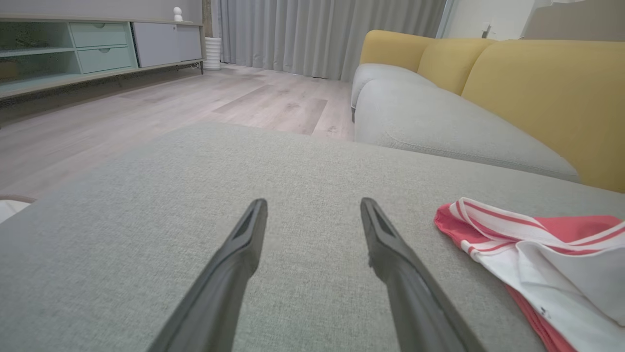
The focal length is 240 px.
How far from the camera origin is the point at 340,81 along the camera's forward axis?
3496 mm

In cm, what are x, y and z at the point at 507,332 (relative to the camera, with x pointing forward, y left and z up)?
(16.6, -14.2, -10.6)

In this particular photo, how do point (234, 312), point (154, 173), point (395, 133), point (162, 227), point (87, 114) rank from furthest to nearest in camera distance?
point (87, 114), point (395, 133), point (154, 173), point (162, 227), point (234, 312)

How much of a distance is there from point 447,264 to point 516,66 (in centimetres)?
129.0

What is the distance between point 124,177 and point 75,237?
10.1 cm

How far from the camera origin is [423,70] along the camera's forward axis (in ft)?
7.62

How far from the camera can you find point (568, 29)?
1.11m

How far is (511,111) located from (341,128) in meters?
0.95

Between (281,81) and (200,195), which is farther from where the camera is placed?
(281,81)

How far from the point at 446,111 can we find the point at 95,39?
6.828 ft

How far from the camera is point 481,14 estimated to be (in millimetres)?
2010

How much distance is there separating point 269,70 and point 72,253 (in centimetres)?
381.7

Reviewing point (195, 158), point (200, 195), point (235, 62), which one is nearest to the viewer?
point (200, 195)

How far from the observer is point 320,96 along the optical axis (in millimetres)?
2466

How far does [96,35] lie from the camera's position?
1454 mm

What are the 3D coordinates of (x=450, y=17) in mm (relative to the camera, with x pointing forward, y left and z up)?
(2681, -1613, 1975)

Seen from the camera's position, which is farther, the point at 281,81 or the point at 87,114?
the point at 281,81

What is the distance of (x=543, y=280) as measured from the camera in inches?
6.94

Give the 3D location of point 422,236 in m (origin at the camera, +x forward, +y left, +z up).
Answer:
(0.234, -0.108, -0.048)

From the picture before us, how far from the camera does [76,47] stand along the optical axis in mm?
1351

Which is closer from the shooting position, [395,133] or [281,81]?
[395,133]

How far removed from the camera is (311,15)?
318.4 centimetres

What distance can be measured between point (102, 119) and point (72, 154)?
45.6 cm
